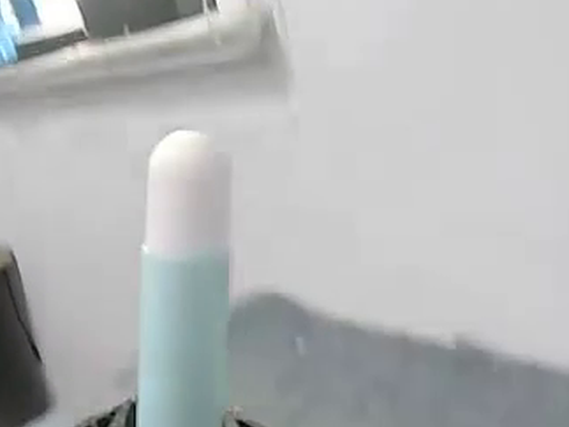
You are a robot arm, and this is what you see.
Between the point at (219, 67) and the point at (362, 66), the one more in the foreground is the point at (362, 66).
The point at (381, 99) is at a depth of 62.5 centimetres.
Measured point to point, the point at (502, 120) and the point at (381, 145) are 10.9 centimetres apart.
